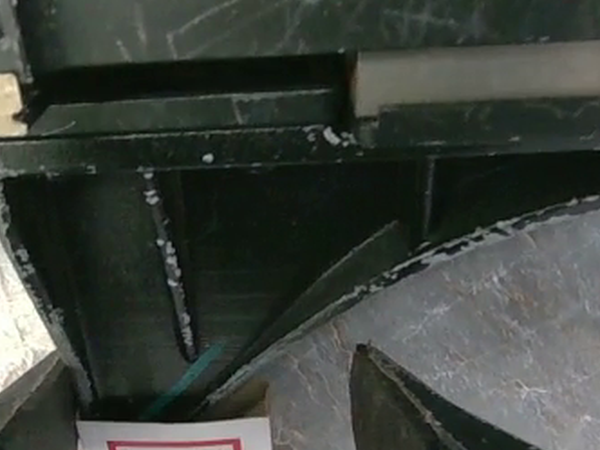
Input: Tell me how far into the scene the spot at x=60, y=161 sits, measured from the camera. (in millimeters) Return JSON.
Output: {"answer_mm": 89}
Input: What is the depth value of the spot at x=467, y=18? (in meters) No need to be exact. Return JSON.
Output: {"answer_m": 0.08}
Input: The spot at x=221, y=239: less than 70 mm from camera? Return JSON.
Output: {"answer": false}
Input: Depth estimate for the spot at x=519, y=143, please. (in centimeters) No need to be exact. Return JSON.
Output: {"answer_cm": 9}
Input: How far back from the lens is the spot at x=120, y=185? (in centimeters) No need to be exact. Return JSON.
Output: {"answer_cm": 10}
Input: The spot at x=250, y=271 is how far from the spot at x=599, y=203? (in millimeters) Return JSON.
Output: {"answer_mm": 52}
